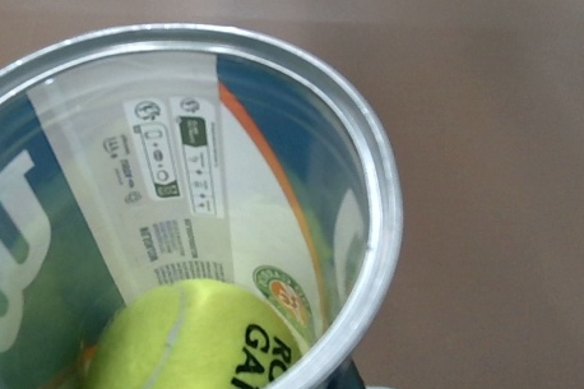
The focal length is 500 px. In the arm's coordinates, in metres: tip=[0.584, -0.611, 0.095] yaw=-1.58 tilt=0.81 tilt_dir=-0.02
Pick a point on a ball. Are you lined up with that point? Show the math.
Ball: at (181, 364)
Spot straight below the gripper: (198, 369)
Offset right in the image ≈ -0.003 m
Offset up in the image ≈ -0.009 m
Image right, in the arm's axes = (cos(yaw), sin(yaw)) = (cos(-1.58), sin(-1.58)) = (-0.009, -1.000)
Image up, in the arm's axes = (-sin(yaw), cos(yaw)) = (1.000, -0.009)
Move = offset right * image right + offset up * image up = -0.003 * (-0.009, -1.000) + (-0.009) * (1.000, -0.009) = (-0.009, 0.003) m
New position = tip + move = (0.584, -0.611) + (-0.009, 0.003) = (0.575, -0.608) m
Distance to move = sqrt((-0.009)^2 + 0.003^2) = 0.009 m
Lined up (within 0.02 m)? 0.009 < 0.02, so yes
